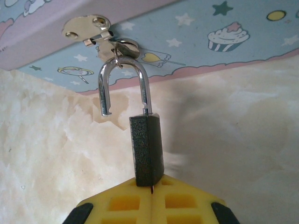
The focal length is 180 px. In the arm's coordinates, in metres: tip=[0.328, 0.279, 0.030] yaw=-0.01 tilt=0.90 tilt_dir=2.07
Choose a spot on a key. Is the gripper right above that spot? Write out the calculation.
Key: at (152, 189)
Spot straight below the gripper: (168, 181)
Error right in the image ≈ 0.011 m, ignoring height (the point only appears left of the landing spot because of the viewpoint)
Error up in the image ≈ -0.001 m
Image right, in the arm's axes = (cos(yaw), sin(yaw)) = (cos(-0.01), sin(-0.01)) = (1.000, -0.010)
Image up, in the arm's axes = (-sin(yaw), cos(yaw)) = (0.010, 1.000)
Move = error right × image right + error up × image up = 0.011 × (1.000, -0.010) + (-0.001) × (0.010, 1.000) = (0.011, -0.001) m
Goal = tip + move = (0.328, 0.279) + (0.011, -0.001) = (0.339, 0.278) m
Distance to move = √(0.011² + (-0.001)²) = 0.011 m
Lined up (within 0.02 m)? 0.011 < 0.02, so yes
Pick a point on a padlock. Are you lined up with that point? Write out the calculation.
Padlock: at (147, 149)
Spot straight below the gripper: (168, 181)
Error right in the image ≈ 0.011 m, ignoring height (the point only appears left of the landing spot because of the viewpoint)
Error up in the image ≈ 0.014 m
Image right, in the arm's axes = (cos(yaw), sin(yaw)) = (cos(-0.01), sin(-0.01)) = (1.000, -0.010)
Image up, in the arm's axes = (-sin(yaw), cos(yaw)) = (0.010, 1.000)
Move = error right × image right + error up × image up = 0.011 × (1.000, -0.010) + 0.014 × (0.010, 1.000) = (0.011, 0.014) m
Goal = tip + move = (0.328, 0.279) + (0.011, 0.014) = (0.339, 0.293) m
Distance to move = √(0.011² + 0.014²) = 0.018 m
Lined up (within 0.02 m)? 0.018 < 0.02, so yes
